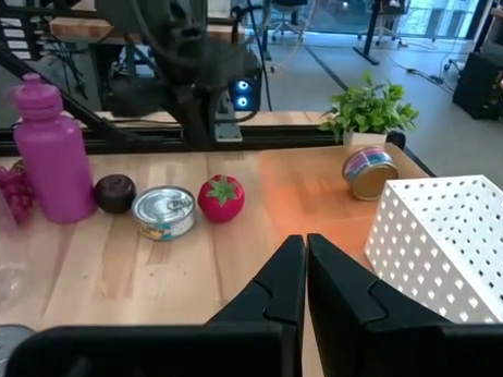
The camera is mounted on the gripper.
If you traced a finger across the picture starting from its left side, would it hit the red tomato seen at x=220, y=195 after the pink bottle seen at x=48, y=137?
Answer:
yes
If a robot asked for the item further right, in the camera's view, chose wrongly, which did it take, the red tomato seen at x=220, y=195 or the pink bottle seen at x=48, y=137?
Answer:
the pink bottle
